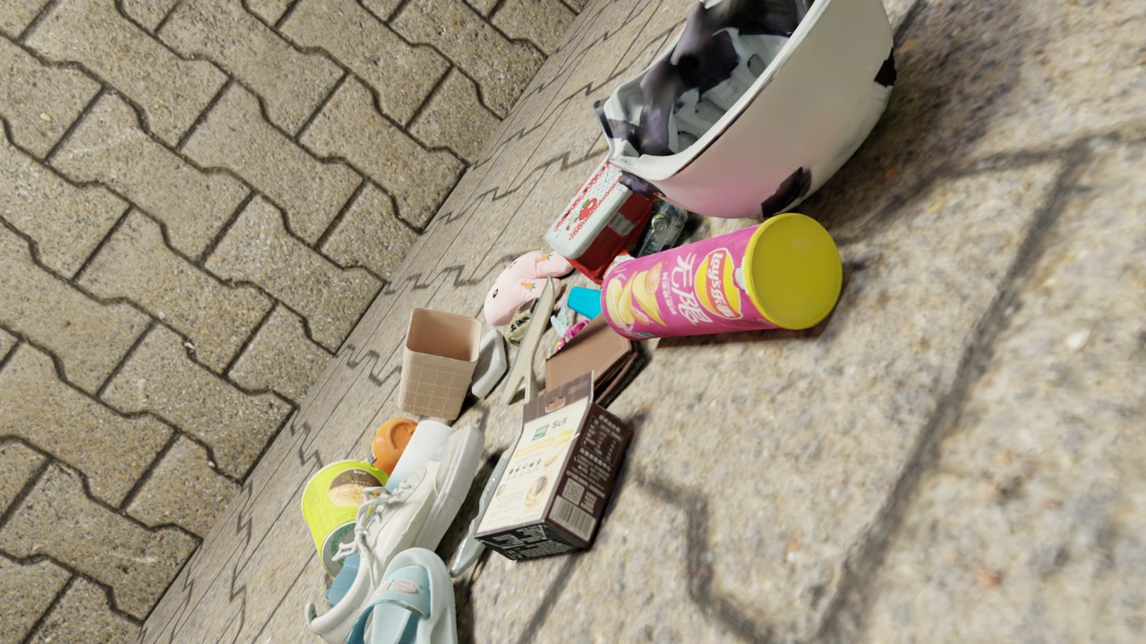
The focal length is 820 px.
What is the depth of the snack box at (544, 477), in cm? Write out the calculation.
Edges: (590, 373), (518, 560)
Real size across the line of sight ~ 15.6 cm
Apparent size = sqrt((590 - 518)**2 + (560 - 373)**2) = 200 px
Depth = focal length * real size / apparent size = 820 * 15.6 / 200 = 64.0 cm
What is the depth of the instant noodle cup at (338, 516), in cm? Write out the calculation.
Edges: (379, 468), (324, 570)
Real size across the line of sight ~ 13.5 cm
Apparent size = sqrt((379 - 324)**2 + (570 - 468)**2) = 116 px
Depth = focal length * real size / apparent size = 820 * 13.5 / 116 = 95.4 cm
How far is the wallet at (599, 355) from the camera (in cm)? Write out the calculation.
Edges: (604, 318), (547, 390)
Real size across the line of sight ~ 8.3 cm
Apparent size = sqrt((604 - 547)**2 + (390 - 318)**2) = 92 px
Depth = focal length * real size / apparent size = 820 * 8.3 / 92 = 74.0 cm
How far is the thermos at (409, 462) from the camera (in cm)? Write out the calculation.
Edges: (438, 421), (334, 605)
Real size across the line of sight ~ 22.5 cm
Apparent size = sqrt((438 - 334)**2 + (605 - 421)**2) = 211 px
Depth = focal length * real size / apparent size = 820 * 22.5 / 211 = 87.4 cm
